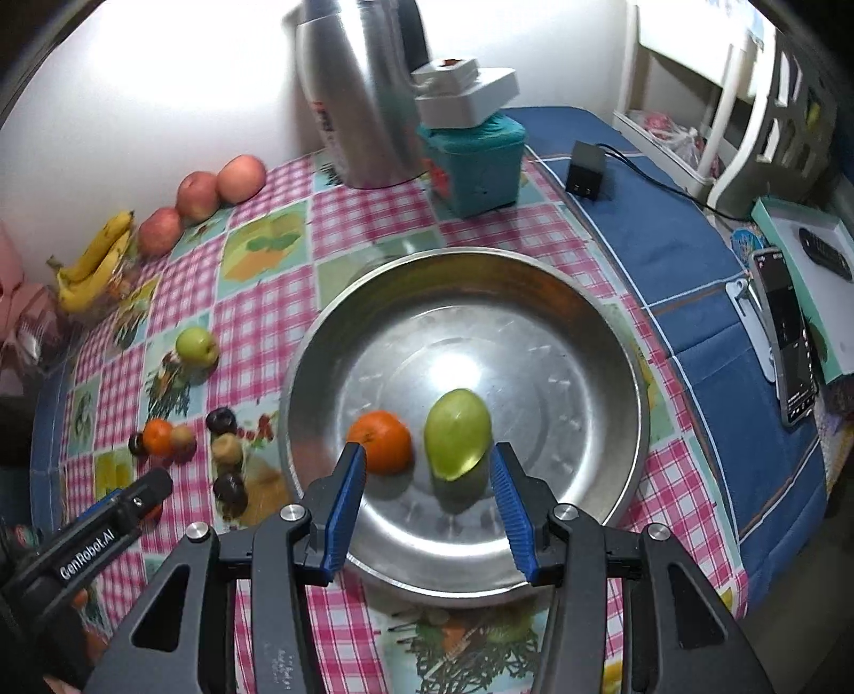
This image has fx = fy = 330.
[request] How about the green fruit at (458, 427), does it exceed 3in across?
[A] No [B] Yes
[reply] [A] No
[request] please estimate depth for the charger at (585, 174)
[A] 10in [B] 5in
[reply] [A] 10in
